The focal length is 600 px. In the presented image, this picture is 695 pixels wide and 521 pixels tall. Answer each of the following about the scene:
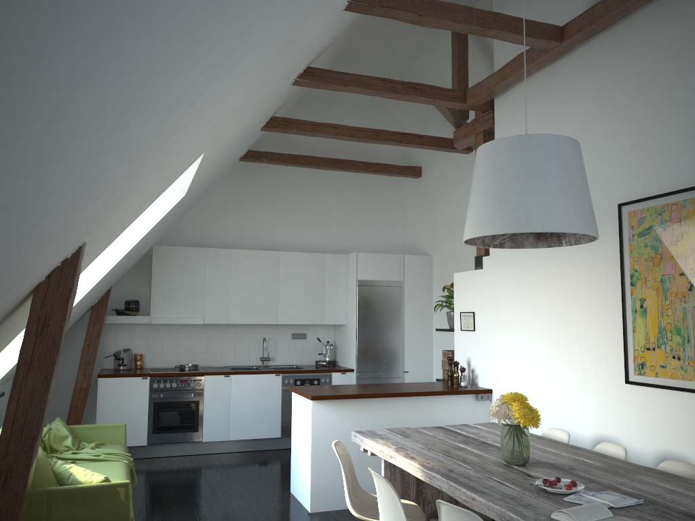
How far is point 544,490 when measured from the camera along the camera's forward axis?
2.65 m

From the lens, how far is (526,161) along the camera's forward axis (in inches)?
117

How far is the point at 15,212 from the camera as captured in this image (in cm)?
150

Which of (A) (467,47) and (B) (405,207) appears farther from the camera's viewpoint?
(B) (405,207)

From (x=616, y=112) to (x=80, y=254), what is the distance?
3480mm

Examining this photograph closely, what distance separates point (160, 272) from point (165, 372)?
3.81ft

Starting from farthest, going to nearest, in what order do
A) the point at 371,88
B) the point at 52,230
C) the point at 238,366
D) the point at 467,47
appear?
the point at 238,366 > the point at 467,47 > the point at 371,88 > the point at 52,230

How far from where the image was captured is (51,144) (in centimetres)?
131

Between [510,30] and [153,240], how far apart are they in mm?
4183

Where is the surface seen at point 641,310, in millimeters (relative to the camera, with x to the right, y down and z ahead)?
(1856, 315, 3797)

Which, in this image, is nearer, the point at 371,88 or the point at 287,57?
the point at 287,57

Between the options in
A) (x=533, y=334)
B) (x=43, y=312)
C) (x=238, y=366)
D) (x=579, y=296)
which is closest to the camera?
(x=43, y=312)

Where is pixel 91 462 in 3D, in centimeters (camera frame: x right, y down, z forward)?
(-190, 150, 446)

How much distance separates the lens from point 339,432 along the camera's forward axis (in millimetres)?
4897

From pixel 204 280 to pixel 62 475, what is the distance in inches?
151

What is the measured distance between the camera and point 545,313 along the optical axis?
15.5 feet

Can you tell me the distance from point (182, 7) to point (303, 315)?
634cm

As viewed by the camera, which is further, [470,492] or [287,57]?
[287,57]

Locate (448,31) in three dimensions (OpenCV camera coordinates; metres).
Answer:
(1.13, -2.57, 6.76)

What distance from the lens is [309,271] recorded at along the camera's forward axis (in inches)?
299

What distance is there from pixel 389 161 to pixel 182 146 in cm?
599

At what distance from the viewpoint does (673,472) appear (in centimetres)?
314

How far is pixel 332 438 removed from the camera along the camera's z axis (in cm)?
487
